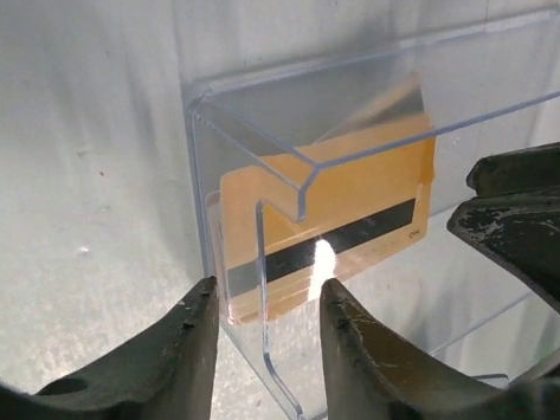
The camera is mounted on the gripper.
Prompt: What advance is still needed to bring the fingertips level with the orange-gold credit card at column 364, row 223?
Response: around 41 millimeters

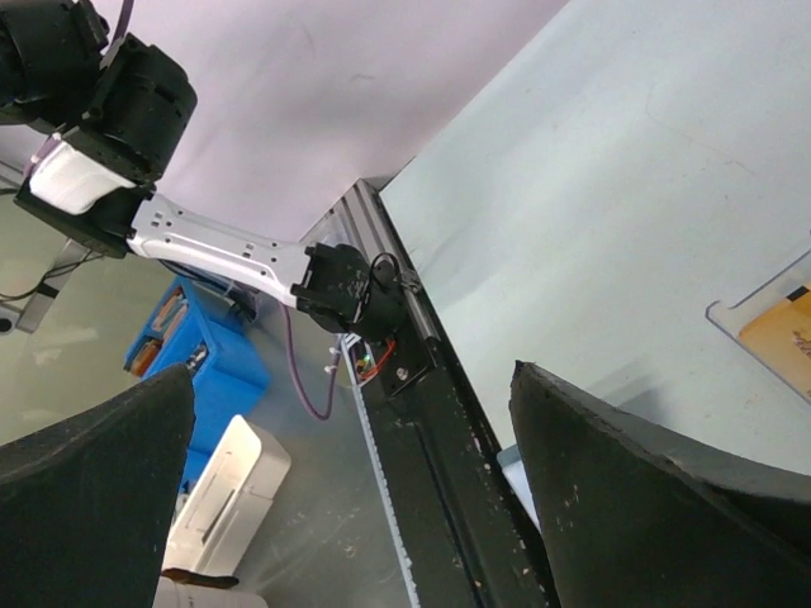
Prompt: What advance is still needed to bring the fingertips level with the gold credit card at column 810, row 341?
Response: around 129 millimeters

